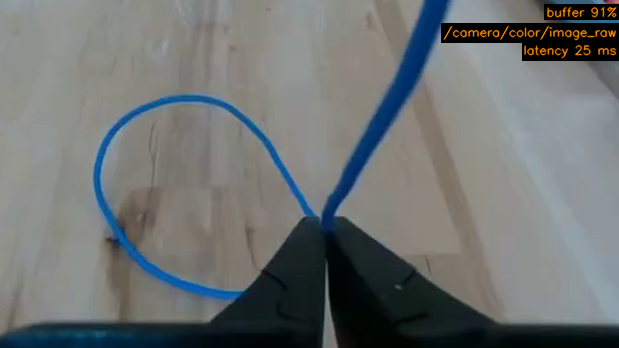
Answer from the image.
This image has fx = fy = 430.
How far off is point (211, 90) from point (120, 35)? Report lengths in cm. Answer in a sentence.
In the real scene, point (120, 35) and point (211, 90) are separated by 6.2 centimetres, point to point.

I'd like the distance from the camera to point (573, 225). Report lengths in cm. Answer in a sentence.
Relative to the camera, point (573, 225) sits at a depth of 18.0 centimetres.

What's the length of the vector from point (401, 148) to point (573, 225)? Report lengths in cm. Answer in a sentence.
The distance separating point (401, 148) and point (573, 225) is roughly 7.5 centimetres.

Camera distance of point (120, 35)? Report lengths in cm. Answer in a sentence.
The photo places point (120, 35) at a depth of 21.2 centimetres.

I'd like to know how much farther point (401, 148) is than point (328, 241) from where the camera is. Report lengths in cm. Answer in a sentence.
Compared with point (328, 241), point (401, 148) is farther from the lens by 10.0 centimetres.

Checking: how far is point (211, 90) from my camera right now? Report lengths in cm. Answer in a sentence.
The distance between the lens and point (211, 90) is 19.7 centimetres.

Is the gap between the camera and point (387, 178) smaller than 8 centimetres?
no

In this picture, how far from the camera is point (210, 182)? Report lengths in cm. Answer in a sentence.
From the lens, point (210, 182) is about 16.7 centimetres away.

